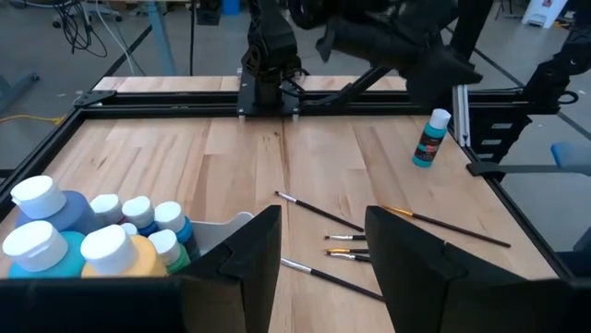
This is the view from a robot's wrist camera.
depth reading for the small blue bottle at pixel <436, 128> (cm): 46.4
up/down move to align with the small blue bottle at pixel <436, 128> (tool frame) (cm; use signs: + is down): 4.3
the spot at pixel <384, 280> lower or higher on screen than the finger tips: lower
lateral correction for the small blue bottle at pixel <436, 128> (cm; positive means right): 20.4
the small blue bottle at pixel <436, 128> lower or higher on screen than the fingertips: higher
